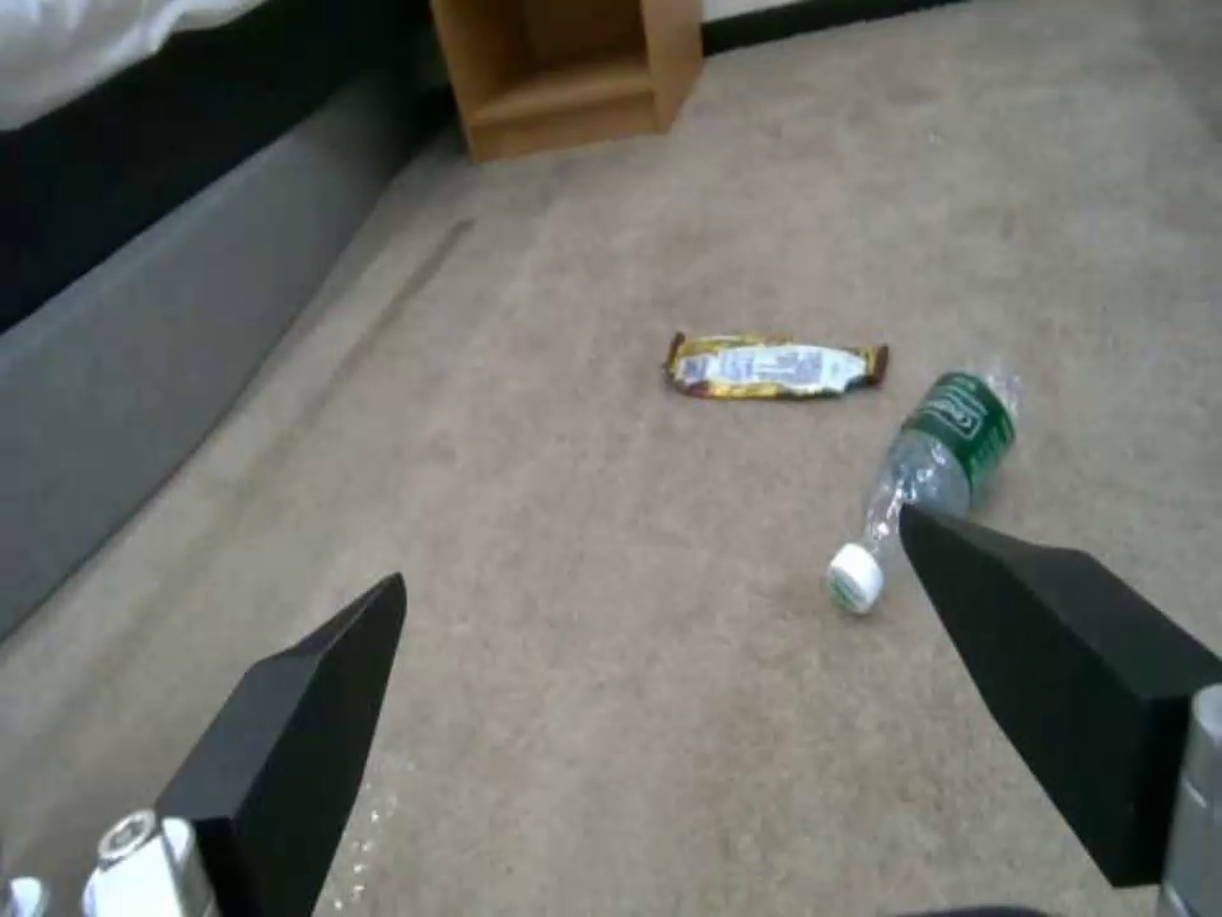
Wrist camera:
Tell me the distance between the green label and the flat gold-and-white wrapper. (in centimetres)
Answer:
Best guess: 18.2 cm.
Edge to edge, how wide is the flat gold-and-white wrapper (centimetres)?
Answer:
It measures about 5.4 cm.
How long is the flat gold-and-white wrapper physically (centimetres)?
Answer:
I'd guess 19.8 cm.
